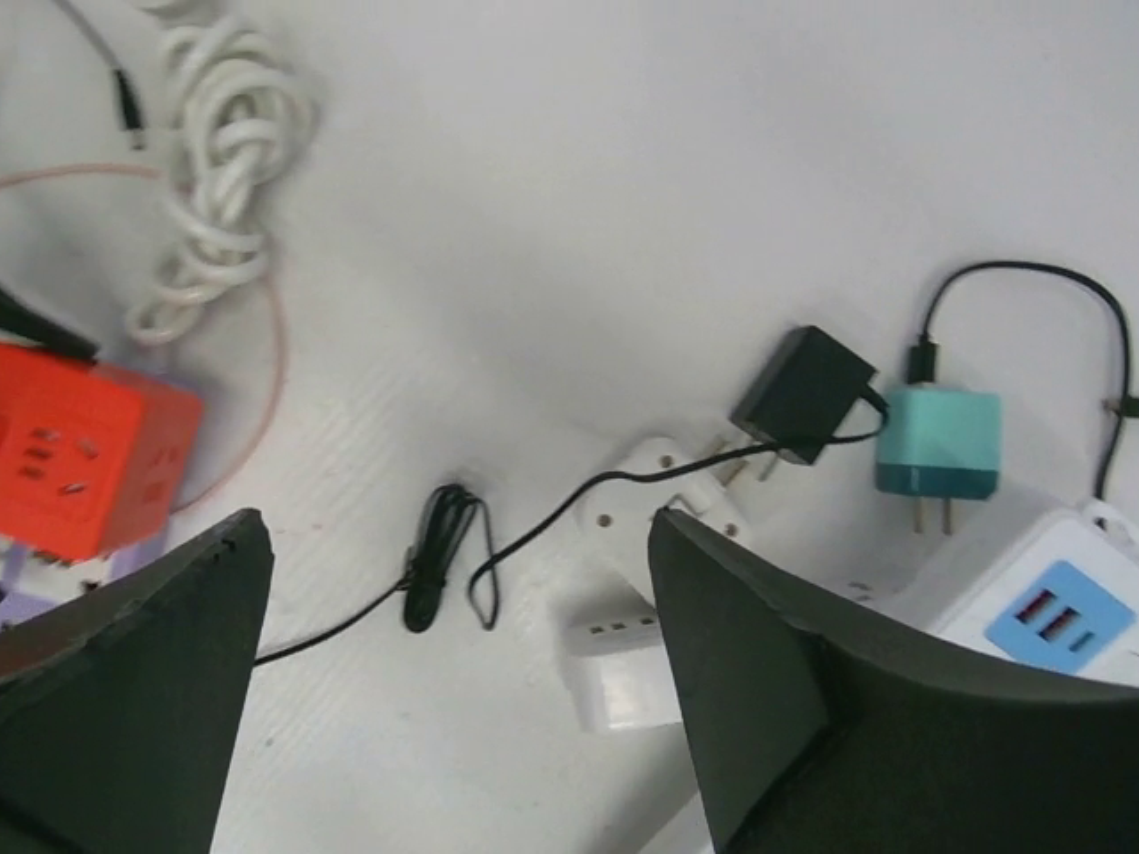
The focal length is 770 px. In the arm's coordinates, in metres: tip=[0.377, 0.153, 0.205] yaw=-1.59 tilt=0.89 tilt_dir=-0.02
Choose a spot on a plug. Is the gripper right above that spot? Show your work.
Plug: at (942, 436)
Spot straight below the gripper: (462, 470)
Error right in the picture ≈ 0.199 m
Error up in the picture ≈ 0.014 m
Picture right, in the arm's axes = (cos(yaw), sin(yaw)) = (cos(-1.59), sin(-1.59)) = (-0.019, -1.000)
Picture up, in the arm's axes = (-sin(yaw), cos(yaw)) = (1.000, -0.019)
Move = error right × picture right + error up × picture up = 0.199 × (-0.019, -1.000) + 0.014 × (1.000, -0.019) = (0.010, -0.199) m
New position = tip + move = (0.377, 0.153) + (0.010, -0.199) = (0.387, -0.046) m
Distance to move = √(0.010² + (-0.199)²) = 0.199 m
Lined up (within 0.02 m)? 0.199 ≥ 0.02, so no
